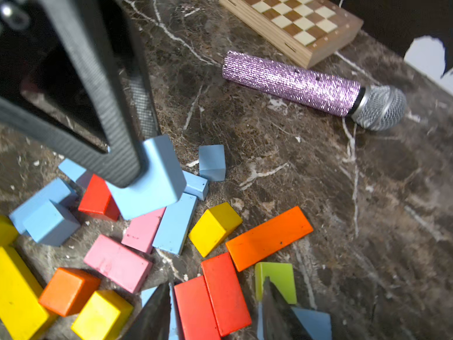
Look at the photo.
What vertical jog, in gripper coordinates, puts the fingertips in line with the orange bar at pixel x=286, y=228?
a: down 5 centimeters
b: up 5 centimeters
a
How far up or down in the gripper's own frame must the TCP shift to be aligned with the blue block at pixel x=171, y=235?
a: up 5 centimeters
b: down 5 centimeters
b
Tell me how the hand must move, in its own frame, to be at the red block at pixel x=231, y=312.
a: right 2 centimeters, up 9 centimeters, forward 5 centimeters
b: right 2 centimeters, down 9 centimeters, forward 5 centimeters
b
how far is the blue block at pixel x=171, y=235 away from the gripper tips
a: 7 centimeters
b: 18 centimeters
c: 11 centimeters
c
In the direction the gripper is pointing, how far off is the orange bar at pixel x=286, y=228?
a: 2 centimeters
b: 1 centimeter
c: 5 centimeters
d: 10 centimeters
d
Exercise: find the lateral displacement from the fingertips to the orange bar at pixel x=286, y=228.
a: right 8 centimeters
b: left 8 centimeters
a
